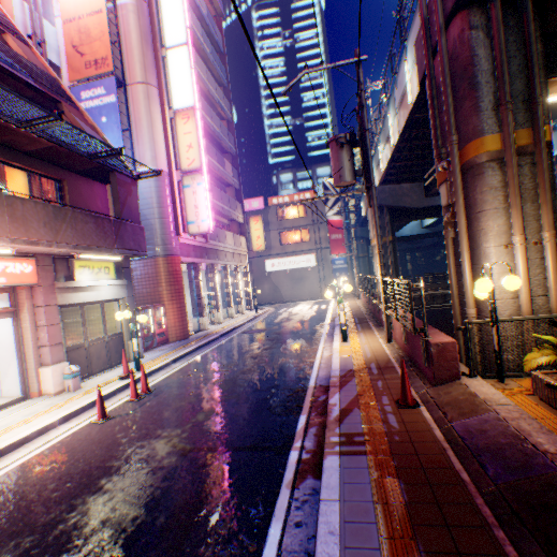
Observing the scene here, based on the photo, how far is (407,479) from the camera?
13.8 feet

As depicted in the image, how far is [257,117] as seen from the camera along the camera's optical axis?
70964 millimetres

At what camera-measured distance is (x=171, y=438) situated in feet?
21.4

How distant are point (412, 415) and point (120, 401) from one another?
7.43m

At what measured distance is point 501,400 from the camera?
5638mm

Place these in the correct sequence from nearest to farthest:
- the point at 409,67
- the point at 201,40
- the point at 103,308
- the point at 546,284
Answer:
the point at 546,284, the point at 103,308, the point at 409,67, the point at 201,40

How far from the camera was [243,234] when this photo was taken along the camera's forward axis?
107 ft

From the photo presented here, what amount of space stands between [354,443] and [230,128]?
32.6 meters

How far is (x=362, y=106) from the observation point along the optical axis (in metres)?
11.8

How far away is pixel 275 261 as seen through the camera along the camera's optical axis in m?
42.2

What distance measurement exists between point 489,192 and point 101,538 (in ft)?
29.6

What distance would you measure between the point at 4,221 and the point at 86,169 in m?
4.86

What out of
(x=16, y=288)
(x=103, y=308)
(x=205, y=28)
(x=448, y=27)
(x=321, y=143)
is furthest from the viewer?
(x=321, y=143)

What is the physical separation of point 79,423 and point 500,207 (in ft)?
34.8

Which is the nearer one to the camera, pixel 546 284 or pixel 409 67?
pixel 546 284

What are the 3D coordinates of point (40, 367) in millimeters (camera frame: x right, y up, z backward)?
(-6985, -2615, -9760)

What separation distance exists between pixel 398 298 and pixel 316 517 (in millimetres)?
27637

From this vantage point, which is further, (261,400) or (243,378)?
(243,378)

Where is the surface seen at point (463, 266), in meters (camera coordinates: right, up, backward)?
(4.25, 0.26, -8.09)

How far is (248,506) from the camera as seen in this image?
4294mm

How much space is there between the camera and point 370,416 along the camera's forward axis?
6.09 m

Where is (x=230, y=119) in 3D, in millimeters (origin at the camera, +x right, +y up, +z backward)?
(-4503, 14603, -31888)

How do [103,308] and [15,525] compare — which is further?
[103,308]
